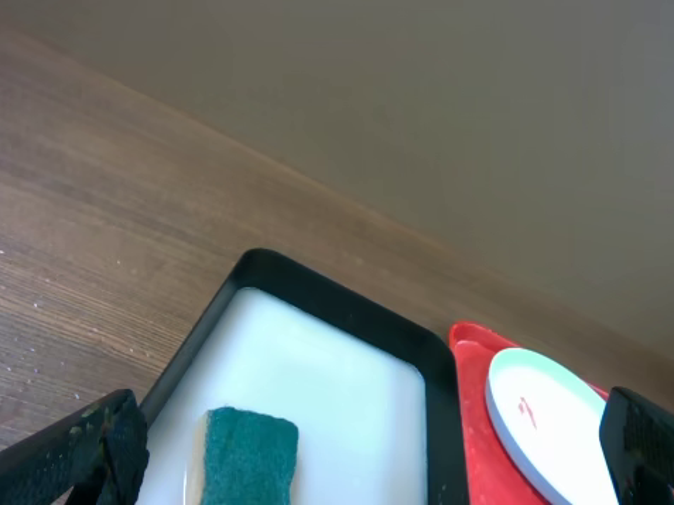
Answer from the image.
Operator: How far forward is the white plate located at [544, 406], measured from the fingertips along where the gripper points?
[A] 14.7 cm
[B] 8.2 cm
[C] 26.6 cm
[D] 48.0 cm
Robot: C
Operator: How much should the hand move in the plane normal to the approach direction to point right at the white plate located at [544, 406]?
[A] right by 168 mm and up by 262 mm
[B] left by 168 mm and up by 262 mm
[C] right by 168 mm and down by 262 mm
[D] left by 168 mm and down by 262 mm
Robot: C
